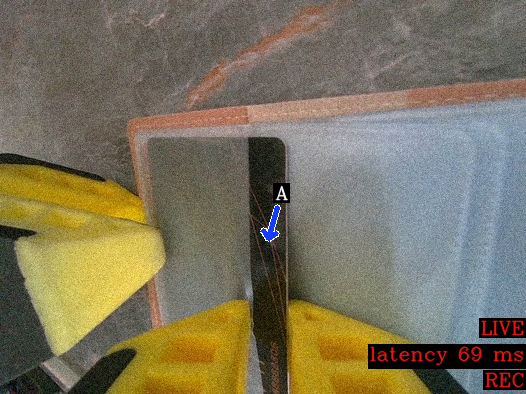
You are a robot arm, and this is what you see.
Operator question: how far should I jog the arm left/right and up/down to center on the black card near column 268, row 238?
0 millimetres to the right, then 21 millimetres up
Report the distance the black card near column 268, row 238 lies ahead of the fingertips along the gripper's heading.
8 millimetres
